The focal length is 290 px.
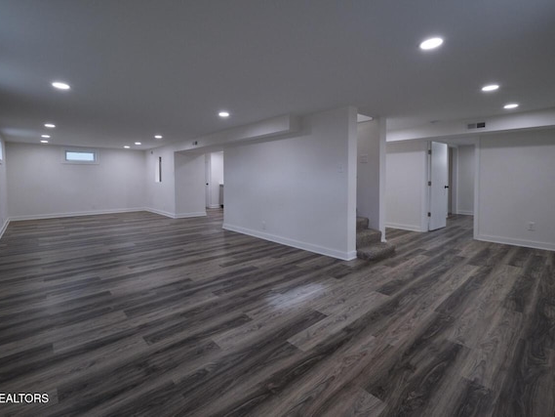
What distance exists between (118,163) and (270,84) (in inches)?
347

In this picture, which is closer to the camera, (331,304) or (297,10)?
(297,10)

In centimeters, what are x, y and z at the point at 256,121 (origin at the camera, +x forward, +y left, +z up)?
(540, 40, 162)

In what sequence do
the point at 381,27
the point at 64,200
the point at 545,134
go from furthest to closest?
the point at 64,200 > the point at 545,134 > the point at 381,27

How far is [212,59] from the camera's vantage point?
2.64m

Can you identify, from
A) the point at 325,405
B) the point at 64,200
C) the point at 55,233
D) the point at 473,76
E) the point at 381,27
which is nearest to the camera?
the point at 325,405

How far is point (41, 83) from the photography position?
325cm

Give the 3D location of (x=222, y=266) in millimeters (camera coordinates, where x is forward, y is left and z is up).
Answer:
(4217, 800, -840)

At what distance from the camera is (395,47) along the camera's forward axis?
7.92 ft

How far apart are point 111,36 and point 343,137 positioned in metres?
3.18

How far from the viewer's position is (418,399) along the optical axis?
169 centimetres

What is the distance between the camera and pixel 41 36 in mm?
2190

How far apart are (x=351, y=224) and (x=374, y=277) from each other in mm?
1034

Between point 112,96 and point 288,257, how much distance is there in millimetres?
3364

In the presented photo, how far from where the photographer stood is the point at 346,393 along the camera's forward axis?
1.74 m

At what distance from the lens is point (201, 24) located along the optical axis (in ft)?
6.74

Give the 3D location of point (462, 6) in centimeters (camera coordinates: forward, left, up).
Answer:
(185, -117, 128)

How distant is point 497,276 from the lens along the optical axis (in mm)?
3739

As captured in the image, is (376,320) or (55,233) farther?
(55,233)

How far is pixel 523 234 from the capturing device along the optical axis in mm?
5322

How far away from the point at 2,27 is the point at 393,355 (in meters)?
3.67

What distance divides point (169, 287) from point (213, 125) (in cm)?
358

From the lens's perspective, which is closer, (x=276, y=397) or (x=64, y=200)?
(x=276, y=397)
